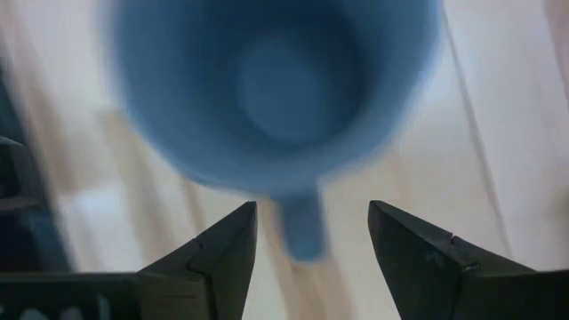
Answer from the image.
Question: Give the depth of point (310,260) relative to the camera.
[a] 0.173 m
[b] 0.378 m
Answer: [a]

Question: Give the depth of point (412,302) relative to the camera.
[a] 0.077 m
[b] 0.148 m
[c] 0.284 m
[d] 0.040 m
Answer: [a]

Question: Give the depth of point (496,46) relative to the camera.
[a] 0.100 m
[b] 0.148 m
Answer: [b]

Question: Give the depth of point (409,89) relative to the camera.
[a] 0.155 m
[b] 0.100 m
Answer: [a]

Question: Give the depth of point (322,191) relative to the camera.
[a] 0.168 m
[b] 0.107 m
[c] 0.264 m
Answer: [a]

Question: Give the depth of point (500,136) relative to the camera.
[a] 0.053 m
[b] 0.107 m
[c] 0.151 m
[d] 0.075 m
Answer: [c]

